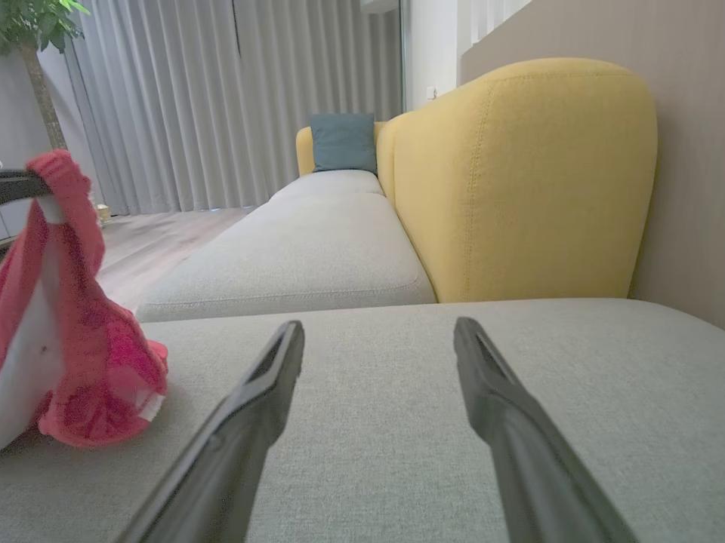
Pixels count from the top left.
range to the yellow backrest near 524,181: 0.5m
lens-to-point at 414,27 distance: 2.8m
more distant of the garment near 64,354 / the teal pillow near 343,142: the teal pillow
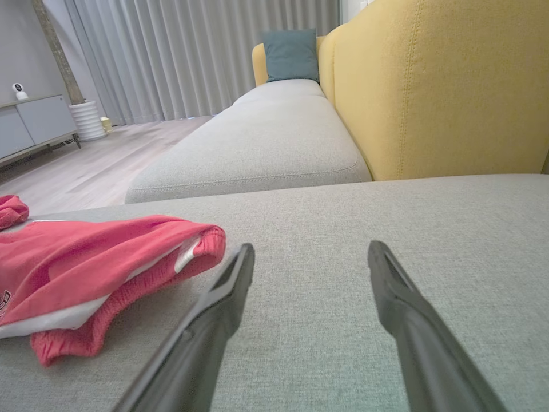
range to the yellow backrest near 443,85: 0.4m
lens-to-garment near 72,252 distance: 0.2m
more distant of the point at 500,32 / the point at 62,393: the point at 500,32
